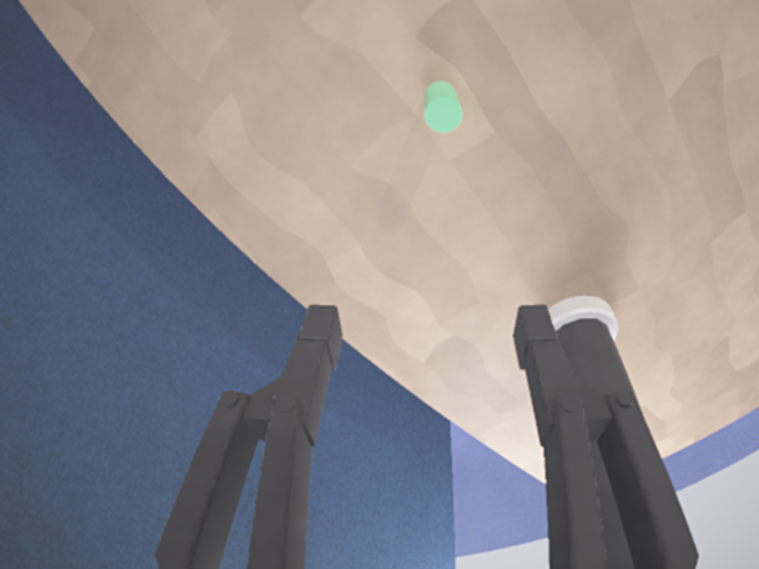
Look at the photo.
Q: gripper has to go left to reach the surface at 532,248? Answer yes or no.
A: no
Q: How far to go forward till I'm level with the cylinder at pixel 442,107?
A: Roughly 14.8 centimetres.
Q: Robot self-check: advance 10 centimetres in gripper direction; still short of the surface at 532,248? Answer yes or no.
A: yes
